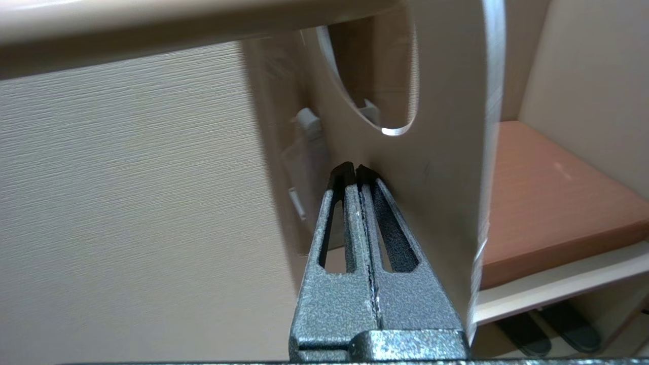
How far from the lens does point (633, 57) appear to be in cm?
64.0

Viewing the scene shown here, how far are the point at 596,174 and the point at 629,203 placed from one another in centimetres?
10.3

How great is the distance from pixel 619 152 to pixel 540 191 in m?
0.177

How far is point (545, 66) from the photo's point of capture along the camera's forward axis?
828 mm

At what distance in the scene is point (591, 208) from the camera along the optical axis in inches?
26.52

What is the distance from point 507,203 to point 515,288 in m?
0.177

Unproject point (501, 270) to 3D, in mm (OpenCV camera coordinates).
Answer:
(325, 152, 603)

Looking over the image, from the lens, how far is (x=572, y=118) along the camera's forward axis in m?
0.792

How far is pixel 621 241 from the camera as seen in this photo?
25.93 inches

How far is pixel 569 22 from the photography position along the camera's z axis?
74.2 cm

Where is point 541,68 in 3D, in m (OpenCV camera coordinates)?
(0.559, -0.306, 0.842)

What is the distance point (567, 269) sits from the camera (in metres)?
0.665

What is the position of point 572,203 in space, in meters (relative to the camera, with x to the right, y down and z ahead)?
(0.522, 0.034, 0.689)

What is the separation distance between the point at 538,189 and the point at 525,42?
389 mm

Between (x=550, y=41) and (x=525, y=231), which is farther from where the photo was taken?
(x=550, y=41)

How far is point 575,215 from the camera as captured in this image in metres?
0.660

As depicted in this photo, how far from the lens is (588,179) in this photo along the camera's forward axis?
0.748m

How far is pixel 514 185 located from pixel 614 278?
0.822 ft

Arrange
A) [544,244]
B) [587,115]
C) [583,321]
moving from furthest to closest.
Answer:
1. [583,321]
2. [587,115]
3. [544,244]

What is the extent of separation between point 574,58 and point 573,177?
0.894 feet

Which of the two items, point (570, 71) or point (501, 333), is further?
point (501, 333)

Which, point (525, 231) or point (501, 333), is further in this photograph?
point (501, 333)

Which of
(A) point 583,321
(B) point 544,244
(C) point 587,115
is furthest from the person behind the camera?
(A) point 583,321
